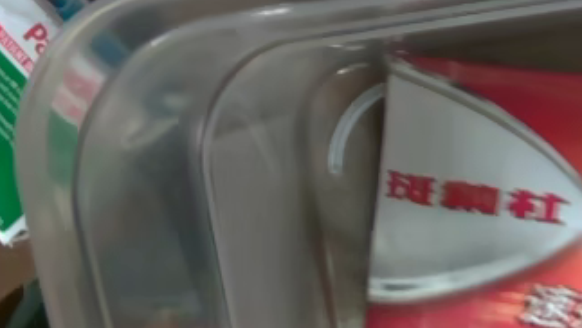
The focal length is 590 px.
measured depth of the red sachet at 550,300 (m):
0.110
measured depth of the point at 24,78 (m):
0.138
the point at 287,175 vs the point at 458,200 closest:
point at 458,200
sensor-to-point at 227,209 distance (m):
0.150
